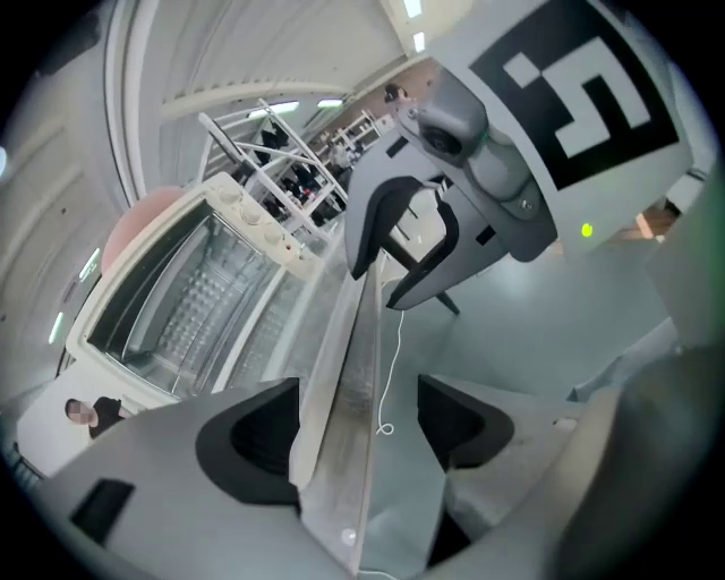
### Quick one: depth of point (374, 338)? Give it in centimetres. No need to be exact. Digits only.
14

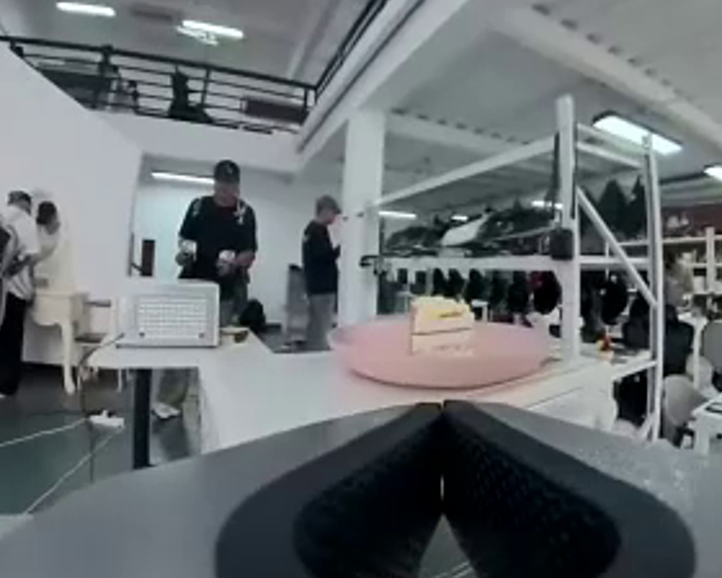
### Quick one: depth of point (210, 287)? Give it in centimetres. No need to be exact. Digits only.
168

